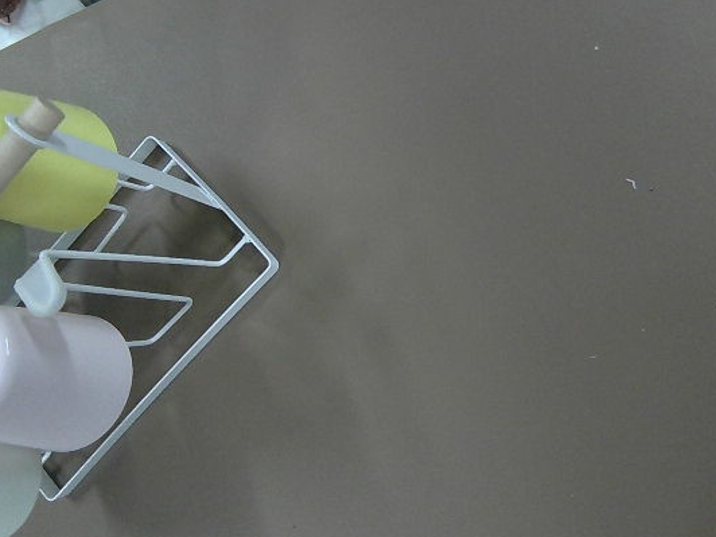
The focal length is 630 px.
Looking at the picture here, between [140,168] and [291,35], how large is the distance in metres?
0.15

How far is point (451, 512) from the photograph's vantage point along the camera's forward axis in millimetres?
377

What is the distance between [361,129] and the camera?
1.346 ft

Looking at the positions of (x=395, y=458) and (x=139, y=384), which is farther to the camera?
(x=139, y=384)

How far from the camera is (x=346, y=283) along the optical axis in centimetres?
40.5

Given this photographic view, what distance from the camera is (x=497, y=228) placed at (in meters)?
0.38

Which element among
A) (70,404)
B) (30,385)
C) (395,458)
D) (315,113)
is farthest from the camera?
(315,113)

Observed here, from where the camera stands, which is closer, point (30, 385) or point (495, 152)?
point (30, 385)

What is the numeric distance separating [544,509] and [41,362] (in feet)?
0.93

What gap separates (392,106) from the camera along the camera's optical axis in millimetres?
406

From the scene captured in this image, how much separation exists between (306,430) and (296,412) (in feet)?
0.04

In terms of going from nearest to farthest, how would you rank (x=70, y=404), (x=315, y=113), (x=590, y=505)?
(x=70, y=404) < (x=590, y=505) < (x=315, y=113)

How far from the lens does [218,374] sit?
1.383 ft

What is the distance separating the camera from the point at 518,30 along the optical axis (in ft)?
1.28

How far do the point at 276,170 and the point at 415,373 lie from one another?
16.3 cm

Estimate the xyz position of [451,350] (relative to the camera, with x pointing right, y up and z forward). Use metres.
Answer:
(0.058, -0.050, 0.385)

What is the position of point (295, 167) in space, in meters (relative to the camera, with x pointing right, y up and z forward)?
(-0.042, 0.068, 0.420)

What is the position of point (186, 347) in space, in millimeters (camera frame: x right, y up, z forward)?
(-116, -54, 428)

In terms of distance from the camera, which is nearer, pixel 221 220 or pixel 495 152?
pixel 495 152

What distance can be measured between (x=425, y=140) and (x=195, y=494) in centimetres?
27.7

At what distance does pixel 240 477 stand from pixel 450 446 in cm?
13.9

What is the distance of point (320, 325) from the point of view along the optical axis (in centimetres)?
40.7

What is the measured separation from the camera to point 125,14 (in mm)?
462
